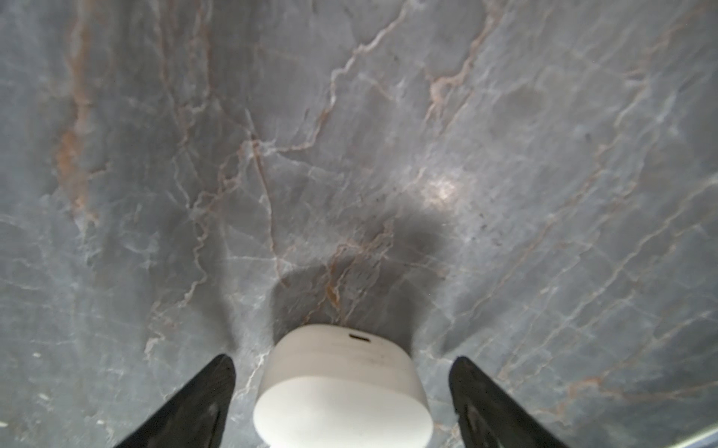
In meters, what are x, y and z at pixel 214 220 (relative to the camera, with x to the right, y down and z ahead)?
(-0.042, -0.001, 0.081)

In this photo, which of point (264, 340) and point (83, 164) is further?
point (264, 340)

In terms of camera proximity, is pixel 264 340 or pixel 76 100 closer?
pixel 76 100

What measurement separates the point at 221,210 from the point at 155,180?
2.0cm

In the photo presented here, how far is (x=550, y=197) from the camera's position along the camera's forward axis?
0.260ft

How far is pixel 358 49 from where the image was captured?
0.064m

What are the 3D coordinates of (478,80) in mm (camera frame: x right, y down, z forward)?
(36, -36, 67)

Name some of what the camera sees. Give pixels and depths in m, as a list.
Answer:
- white charging case (341, 387): 0.074 m

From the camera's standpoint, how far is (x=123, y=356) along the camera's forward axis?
0.102 m

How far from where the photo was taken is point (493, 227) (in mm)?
83

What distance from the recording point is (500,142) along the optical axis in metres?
0.073

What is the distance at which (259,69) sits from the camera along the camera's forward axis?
0.215 feet

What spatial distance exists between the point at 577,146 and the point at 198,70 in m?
0.108

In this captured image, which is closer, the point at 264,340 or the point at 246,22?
the point at 246,22

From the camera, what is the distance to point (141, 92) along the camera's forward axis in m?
0.067

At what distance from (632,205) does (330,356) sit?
107mm

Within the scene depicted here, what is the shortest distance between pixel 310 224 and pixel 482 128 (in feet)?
0.189

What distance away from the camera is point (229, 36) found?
0.063 metres
